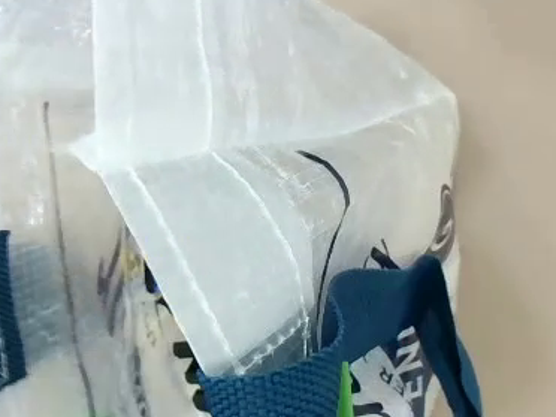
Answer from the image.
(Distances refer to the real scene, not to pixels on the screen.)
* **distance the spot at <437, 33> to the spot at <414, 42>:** 0.017 metres.
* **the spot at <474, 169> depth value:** 0.351 metres.
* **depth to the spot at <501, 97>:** 0.345 metres.
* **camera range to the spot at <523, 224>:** 0.344 metres.
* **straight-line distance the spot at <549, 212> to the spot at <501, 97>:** 0.083 metres.
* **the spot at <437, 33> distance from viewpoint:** 0.355 metres.
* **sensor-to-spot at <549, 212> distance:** 0.339 metres.
